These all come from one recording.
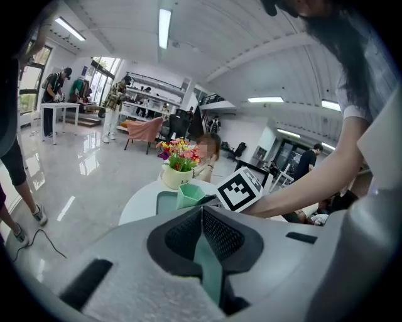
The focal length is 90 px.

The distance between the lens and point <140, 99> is 2.52 meters.
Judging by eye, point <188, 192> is 0.27 meters from the camera.
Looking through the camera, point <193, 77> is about 2.84 meters away.
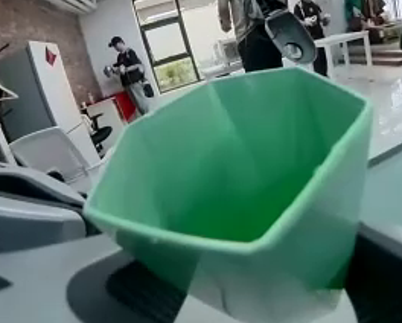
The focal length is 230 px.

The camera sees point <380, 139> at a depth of 0.44 meters.
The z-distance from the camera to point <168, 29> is 4.22 meters.
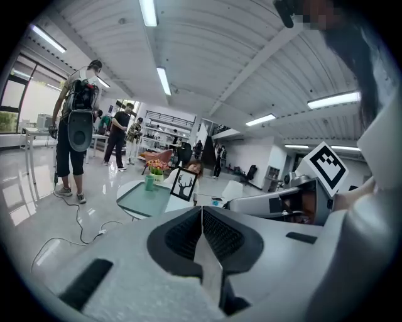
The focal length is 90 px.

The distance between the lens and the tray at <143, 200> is 0.45 meters.
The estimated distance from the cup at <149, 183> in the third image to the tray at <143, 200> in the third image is 0.14 meters.
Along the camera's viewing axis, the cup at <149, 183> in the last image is 0.57 meters out.
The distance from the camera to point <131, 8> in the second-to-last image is 3.97 meters.
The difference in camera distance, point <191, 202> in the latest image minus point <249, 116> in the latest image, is -2.64 meters.
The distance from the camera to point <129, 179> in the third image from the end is 1.13 meters.
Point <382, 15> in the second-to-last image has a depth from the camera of 3.40 meters.
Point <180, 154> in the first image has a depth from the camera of 0.32 meters.
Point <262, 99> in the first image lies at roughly 2.21 meters from the camera.
